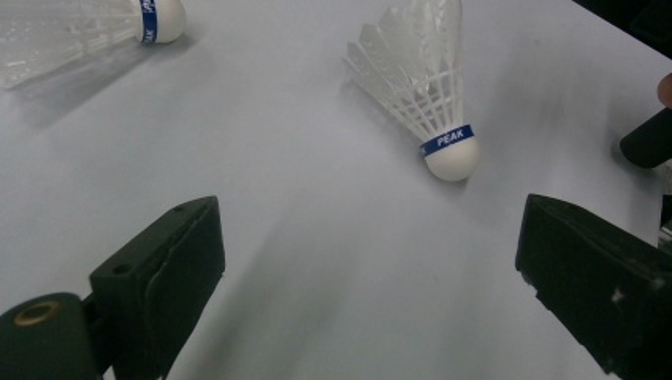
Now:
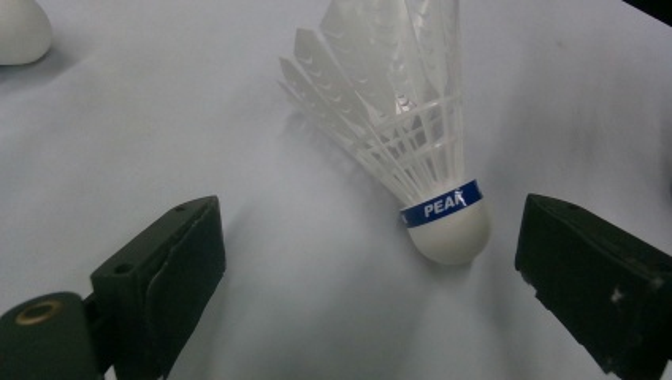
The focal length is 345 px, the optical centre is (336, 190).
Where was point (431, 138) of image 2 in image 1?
[443, 95]
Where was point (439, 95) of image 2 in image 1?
[449, 68]
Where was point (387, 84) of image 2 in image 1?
[417, 60]
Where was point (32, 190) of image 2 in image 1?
[183, 123]
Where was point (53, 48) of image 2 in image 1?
[183, 32]
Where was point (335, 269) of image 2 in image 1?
[377, 183]
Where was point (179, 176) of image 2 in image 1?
[273, 120]
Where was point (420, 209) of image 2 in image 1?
[435, 141]
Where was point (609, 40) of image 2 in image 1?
[576, 40]
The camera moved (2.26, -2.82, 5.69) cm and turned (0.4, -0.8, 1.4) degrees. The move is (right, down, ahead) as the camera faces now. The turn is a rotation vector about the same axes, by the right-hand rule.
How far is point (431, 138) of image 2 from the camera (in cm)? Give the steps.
Match in image 1: (443, 95)
Lens distortion: small
Without the rotation = (443, 95) rotated by (-0.4, 0.8, -1.4) degrees = (446, 95)
Parallax in y = 95 - 138 = -43 px
Pixels from centre = 95 - 190 = -95 px
Depth = (focal length · move down - pixels from centre · move ahead) / parallax = (345 · (-2.82) - (-95) · 5.69) / (-43) = (-972.9 - (-540.55)) / (-43) = -432.35 / (-43) = 10.1 cm
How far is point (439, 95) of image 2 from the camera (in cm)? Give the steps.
Match in image 1: (449, 68)
Lens distortion: small
Without the rotation = (449, 68) rotated by (-0.4, 0.8, -1.4) degrees = (451, 67)
Parallax in y = 67 - 95 = -28 px
Pixels from centre = 67 - 190 = -123 px
Depth = (focal length · move down - pixels from centre · move ahead) / parallax = (345 · (-2.82) - (-123) · 5.69) / (-28) = (-972.9 - (-699.87)) / (-28) = -273.03 / (-28) = 9.8 cm
